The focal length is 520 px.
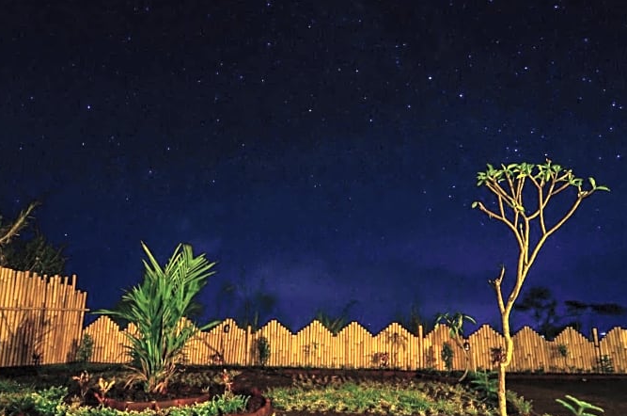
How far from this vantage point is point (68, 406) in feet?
19.0

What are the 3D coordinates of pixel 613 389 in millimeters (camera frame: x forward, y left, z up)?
(10855, -6484, -3914)

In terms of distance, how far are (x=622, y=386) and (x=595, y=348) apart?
3.71 m

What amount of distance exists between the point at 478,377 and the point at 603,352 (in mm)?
7603

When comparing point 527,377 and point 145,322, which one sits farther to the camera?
point 527,377

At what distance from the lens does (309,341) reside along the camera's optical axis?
576 inches

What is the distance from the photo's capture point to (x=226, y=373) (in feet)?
22.0

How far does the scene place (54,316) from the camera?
40.1ft

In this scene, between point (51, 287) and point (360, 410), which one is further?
point (51, 287)

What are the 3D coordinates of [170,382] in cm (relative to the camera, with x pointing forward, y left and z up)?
(692, 192, -236)

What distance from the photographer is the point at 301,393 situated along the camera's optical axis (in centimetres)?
825

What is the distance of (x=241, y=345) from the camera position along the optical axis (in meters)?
14.5

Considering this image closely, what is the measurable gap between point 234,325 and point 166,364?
8.38 metres

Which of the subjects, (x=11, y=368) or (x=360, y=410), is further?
(x=11, y=368)

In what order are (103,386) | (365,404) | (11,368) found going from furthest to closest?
(11,368)
(365,404)
(103,386)

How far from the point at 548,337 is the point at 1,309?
70.9ft

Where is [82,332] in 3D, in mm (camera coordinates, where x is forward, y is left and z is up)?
(13376, 5958, -3228)

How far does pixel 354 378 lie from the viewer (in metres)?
10.9

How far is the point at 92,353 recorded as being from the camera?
13.8 meters

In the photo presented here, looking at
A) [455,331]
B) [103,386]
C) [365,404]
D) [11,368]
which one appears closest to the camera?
[103,386]

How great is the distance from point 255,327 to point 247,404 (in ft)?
27.5

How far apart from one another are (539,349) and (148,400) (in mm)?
12348

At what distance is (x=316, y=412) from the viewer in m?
6.76
